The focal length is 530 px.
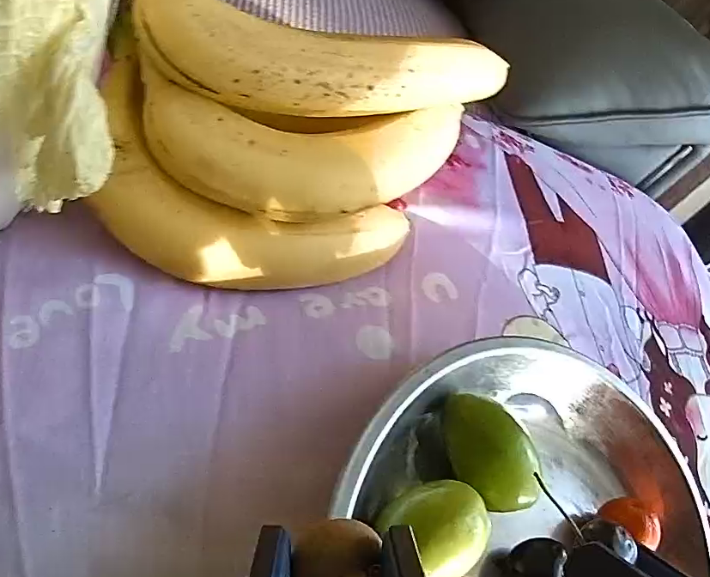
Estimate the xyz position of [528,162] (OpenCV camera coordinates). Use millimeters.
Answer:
(141, -108, 410)

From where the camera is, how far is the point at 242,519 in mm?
173

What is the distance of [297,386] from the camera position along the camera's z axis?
213 millimetres

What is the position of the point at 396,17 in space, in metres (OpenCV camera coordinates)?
(0.042, -0.269, 0.468)

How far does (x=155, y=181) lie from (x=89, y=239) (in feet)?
0.144

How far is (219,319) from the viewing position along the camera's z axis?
8.64 inches

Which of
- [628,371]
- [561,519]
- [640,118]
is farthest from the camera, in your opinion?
[640,118]

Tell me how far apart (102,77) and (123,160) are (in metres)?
0.039

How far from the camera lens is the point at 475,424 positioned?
20.7 cm

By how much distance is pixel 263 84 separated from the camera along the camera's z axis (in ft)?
0.616

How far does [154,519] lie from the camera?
0.161 m

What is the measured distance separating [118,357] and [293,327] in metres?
0.077

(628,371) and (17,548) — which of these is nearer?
(17,548)

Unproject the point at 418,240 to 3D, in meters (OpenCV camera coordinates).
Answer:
(0.036, -0.028, 0.298)

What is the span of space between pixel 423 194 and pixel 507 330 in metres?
0.102

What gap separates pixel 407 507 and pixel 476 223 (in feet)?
0.668

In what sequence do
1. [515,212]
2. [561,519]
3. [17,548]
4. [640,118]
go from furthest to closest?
[640,118] > [515,212] > [561,519] > [17,548]

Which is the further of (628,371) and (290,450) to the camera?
(628,371)

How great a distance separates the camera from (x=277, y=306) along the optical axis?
0.236 metres

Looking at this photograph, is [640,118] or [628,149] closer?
[640,118]

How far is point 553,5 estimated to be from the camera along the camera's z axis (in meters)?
0.458

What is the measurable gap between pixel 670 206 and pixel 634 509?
0.608 meters

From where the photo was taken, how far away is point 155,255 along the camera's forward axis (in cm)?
20.8
